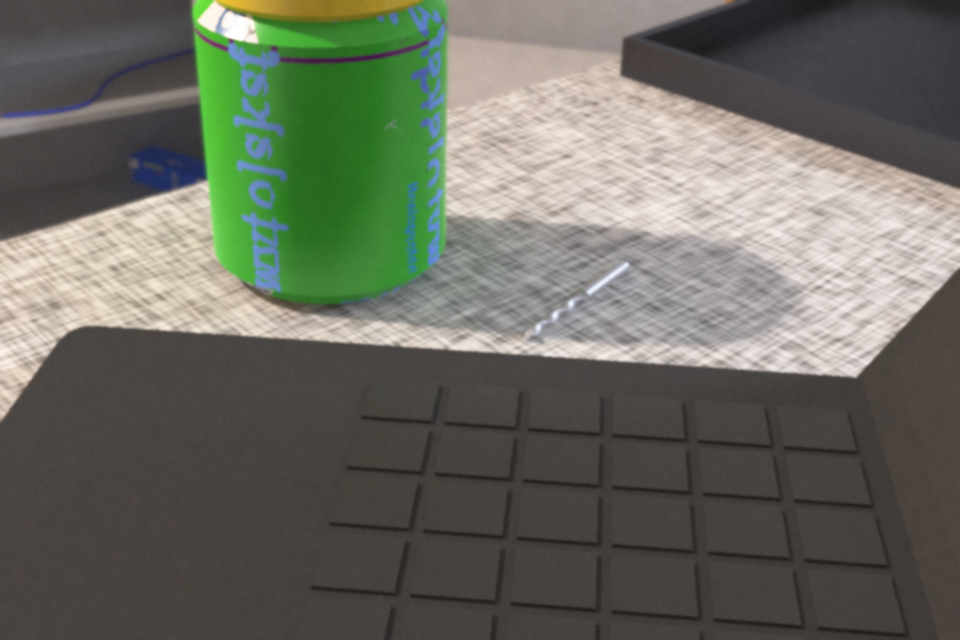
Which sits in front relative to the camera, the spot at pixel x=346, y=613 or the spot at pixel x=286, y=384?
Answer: the spot at pixel x=346, y=613
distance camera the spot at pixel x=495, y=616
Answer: 24.3 cm
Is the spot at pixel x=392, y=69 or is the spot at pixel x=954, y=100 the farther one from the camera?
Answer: the spot at pixel x=954, y=100
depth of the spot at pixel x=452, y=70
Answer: 319.0 cm
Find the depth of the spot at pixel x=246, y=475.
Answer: 27.8 cm
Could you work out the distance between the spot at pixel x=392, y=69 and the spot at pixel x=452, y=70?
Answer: 290.9 cm
